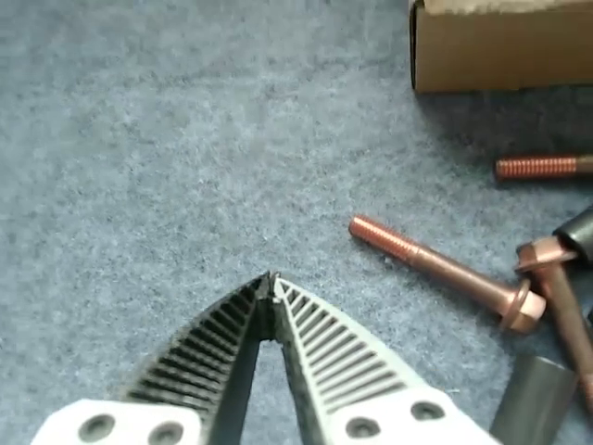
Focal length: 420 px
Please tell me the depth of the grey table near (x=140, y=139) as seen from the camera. ~21.8 cm
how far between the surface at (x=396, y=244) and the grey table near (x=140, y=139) ~14.2 cm
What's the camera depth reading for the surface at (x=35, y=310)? ~20.9 cm
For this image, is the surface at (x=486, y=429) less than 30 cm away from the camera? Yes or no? yes
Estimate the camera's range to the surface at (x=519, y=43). ~14.4 cm
